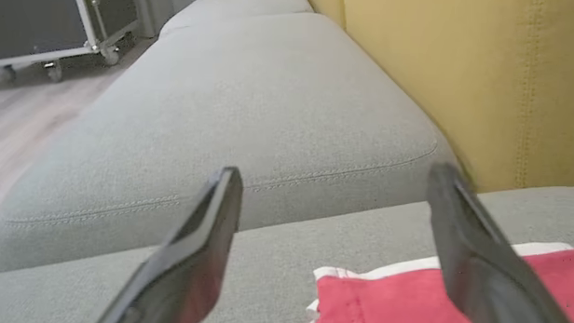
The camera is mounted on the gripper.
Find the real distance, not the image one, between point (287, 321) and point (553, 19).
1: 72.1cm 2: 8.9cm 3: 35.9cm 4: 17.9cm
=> 3
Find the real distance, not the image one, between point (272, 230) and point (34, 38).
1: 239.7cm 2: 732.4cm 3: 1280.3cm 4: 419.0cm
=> 1
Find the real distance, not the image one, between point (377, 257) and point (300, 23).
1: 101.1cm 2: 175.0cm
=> 1
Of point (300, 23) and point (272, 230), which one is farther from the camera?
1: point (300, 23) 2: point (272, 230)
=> 1
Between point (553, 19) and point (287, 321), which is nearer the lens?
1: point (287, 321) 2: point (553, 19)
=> 1
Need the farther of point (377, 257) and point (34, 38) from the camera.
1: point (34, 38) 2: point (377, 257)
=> 1
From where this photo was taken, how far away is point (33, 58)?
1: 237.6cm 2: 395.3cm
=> 1
